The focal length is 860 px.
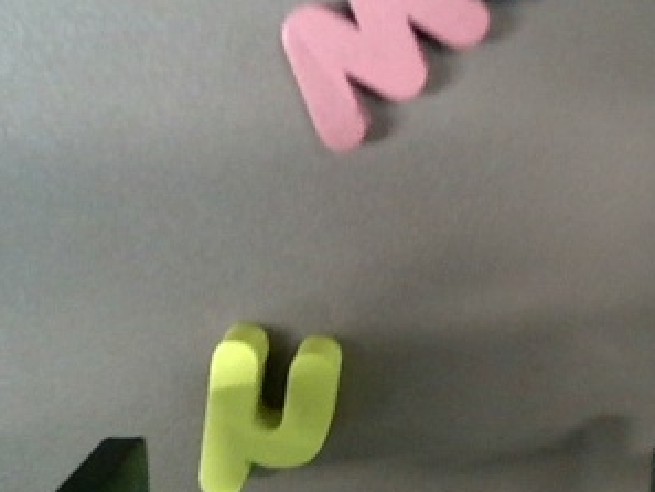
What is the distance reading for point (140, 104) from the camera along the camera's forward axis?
160 millimetres

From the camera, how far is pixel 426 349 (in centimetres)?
16.6

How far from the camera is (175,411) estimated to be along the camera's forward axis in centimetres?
17.9

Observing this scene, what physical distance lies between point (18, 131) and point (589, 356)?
0.115 m

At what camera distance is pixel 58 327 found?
177 mm

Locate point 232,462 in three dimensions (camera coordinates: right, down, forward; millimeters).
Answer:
(-17, 41, 172)

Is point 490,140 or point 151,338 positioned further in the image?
point 151,338

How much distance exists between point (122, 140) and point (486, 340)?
7.7 cm

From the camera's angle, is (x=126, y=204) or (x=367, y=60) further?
(x=126, y=204)

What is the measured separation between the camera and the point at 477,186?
0.154 m

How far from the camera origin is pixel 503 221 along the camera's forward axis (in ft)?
0.509

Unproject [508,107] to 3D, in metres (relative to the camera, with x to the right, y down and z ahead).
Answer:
(0.032, -0.025, 0.148)

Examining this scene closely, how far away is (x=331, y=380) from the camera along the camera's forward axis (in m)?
0.163

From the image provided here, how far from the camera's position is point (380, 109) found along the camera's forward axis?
6.00 inches

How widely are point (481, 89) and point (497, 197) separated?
0.066 ft

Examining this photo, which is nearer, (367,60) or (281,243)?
(367,60)

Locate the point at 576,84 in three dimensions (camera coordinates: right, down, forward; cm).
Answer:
(4.4, -2.8, 14.5)

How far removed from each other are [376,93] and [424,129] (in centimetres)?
1.1

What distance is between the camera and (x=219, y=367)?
6.55 inches

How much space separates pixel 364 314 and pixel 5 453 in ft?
0.263
